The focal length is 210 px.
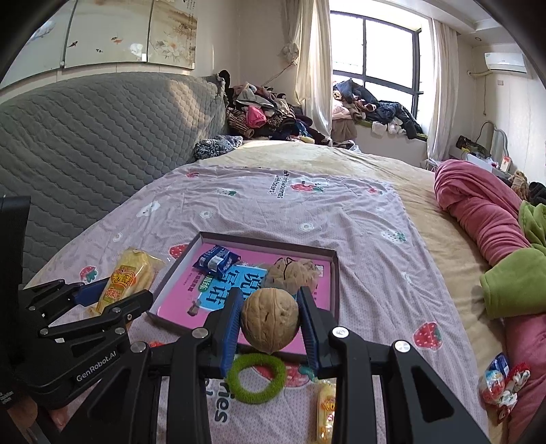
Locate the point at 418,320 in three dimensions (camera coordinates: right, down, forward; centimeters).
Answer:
(26.4, 14.6, 28.8)

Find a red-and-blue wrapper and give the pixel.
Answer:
(503,381)

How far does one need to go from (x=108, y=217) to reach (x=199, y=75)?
1.584 meters

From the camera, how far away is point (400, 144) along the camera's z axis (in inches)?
84.60

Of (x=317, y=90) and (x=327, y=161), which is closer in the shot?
(x=327, y=161)

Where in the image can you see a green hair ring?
(257, 377)

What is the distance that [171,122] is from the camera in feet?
2.982

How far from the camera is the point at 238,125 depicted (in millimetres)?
1514

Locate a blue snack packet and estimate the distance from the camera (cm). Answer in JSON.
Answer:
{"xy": [217, 261], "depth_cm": 38.3}

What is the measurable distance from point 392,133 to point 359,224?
2.427m

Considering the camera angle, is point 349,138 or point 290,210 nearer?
point 290,210

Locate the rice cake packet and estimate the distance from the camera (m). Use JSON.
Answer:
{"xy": [128, 278], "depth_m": 0.148}

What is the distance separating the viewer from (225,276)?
0.389 metres

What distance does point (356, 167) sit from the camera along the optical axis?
1019 mm

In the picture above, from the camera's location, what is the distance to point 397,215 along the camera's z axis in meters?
0.575

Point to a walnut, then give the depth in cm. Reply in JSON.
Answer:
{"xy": [270, 321], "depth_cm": 9.5}

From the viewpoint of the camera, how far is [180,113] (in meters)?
0.970

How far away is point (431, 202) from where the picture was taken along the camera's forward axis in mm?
713

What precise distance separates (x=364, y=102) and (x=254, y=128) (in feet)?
5.665

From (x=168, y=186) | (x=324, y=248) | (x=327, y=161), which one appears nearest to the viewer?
(x=324, y=248)

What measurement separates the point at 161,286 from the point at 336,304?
30.3 cm

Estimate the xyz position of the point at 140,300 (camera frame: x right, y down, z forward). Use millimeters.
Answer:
(-109, 51, 145)
